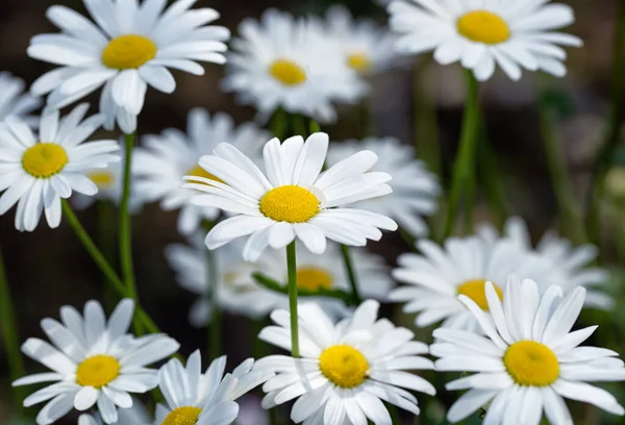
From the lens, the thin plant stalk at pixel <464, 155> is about 39.5 centimeters away.
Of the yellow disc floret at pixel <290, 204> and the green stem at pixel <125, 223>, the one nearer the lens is the yellow disc floret.
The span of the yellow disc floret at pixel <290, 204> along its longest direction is 1.4 centimeters.
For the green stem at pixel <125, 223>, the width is 0.3 centimeters.
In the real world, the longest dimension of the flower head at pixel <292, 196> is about 5.0 centimeters.
